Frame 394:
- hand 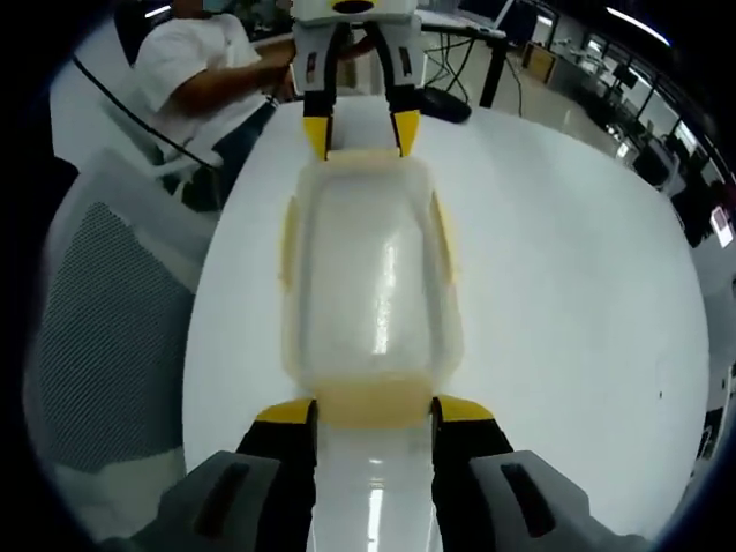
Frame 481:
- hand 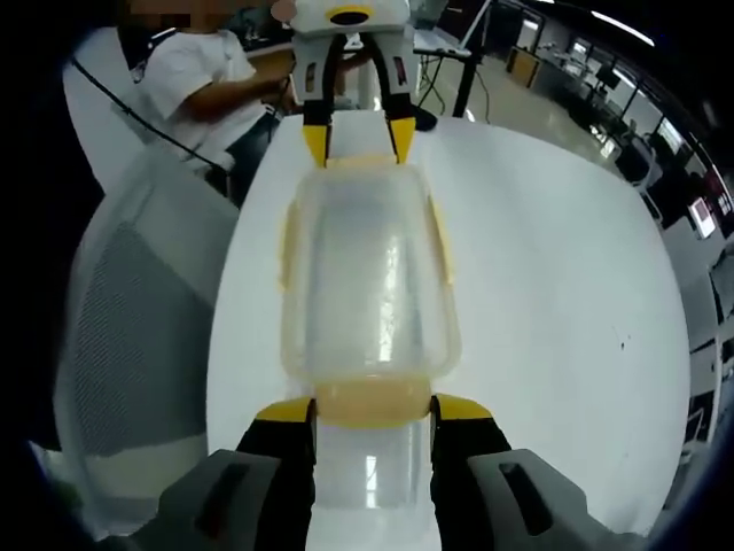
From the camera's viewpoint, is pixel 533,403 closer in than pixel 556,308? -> yes
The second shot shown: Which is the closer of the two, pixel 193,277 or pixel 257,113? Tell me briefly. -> Pixel 193,277, by the look of it.
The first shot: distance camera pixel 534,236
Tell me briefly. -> The camera is 8.2 inches from pixel 534,236.
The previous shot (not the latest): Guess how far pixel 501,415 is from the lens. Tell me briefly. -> 5.7 inches, roughly.
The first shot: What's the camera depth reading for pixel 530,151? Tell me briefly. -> Its depth is about 10.7 inches.
